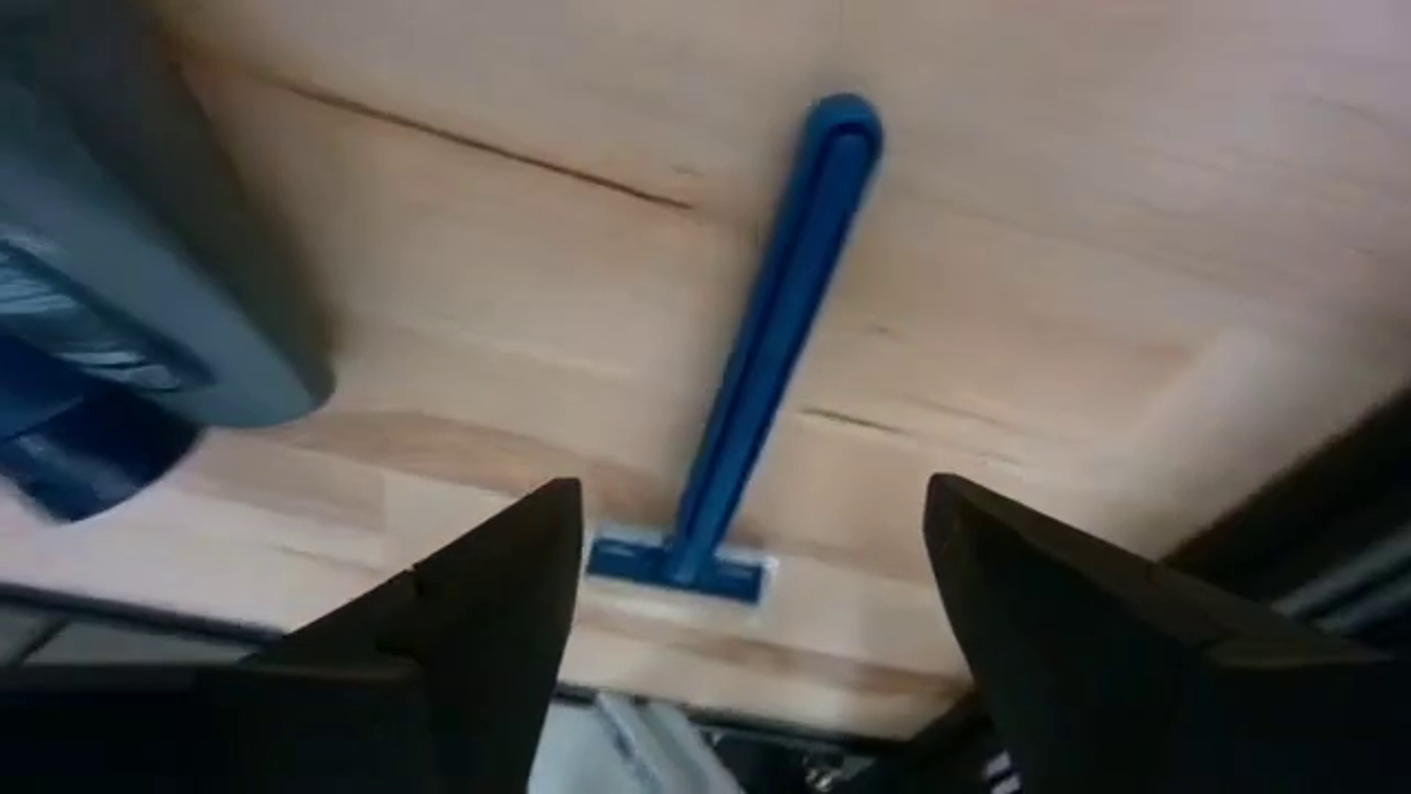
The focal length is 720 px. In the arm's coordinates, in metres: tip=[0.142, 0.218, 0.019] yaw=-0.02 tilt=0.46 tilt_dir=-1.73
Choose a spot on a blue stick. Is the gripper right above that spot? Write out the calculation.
Blue stick: pixel (759, 362)
Going straight down, the gripper lands at: (772, 407)
Gap right in the image: about -0.002 m
Gap up in the image: about 0.010 m
Image right, in the arm's axes = (cos(yaw), sin(yaw)) = (cos(-0.02), sin(-0.02)) = (1.000, -0.020)
Image up, in the arm's axes = (-sin(yaw), cos(yaw)) = (0.020, 1.000)
Move = gap right * image right + gap up * image up = -0.002 * (1.000, -0.020) + 0.010 * (0.020, 1.000) = (-0.002, 0.010) m
Target = tip + move = (0.142, 0.218) + (-0.002, 0.010) = (0.140, 0.228) m
Distance to move = sqrt((-0.002)^2 + 0.010^2) = 0.010 m
Lined up (within 0.02 m)? 0.010 < 0.02, so yes
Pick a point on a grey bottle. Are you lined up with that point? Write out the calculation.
Grey bottle: pixel (133, 243)
Going straight down, the gripper lands at: (772, 407)
Gap right in the image: about -0.075 m
Gap up in the image: about 0.045 m
Image right, in the arm's axes = (cos(yaw), sin(yaw)) = (cos(-0.02), sin(-0.02)) = (1.000, -0.020)
Image up, in the arm's axes = (-sin(yaw), cos(yaw)) = (0.020, 1.000)
Move = gap right * image right + gap up * image up = -0.075 * (1.000, -0.020) + 0.045 * (0.020, 1.000) = (-0.074, 0.046) m
Target = tip + move = (0.142, 0.218) + (-0.074, 0.046) = (0.068, 0.264) m
Distance to move = sqrt((-0.074)^2 + 0.046^2) = 0.087 m
Lined up (within 0.02 m)? 0.087 >= 0.02, so no
